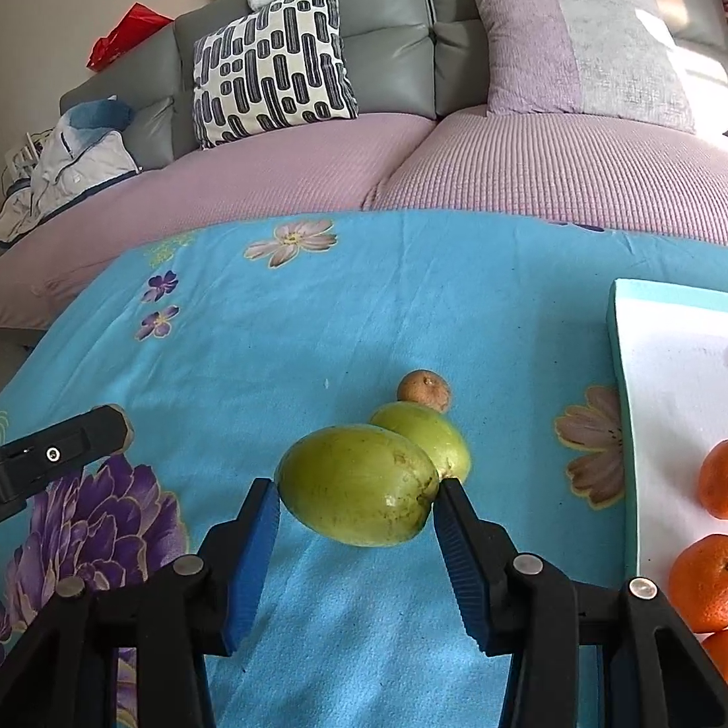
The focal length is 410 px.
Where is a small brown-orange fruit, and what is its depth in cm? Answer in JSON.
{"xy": [424, 390], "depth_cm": 18.9}
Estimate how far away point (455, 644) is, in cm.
12.6
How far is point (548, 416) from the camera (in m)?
0.185
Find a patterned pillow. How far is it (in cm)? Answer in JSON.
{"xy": [272, 63], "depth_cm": 62.6}
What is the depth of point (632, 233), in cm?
26.0
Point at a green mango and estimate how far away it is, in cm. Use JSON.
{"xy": [358, 486], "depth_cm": 10.5}
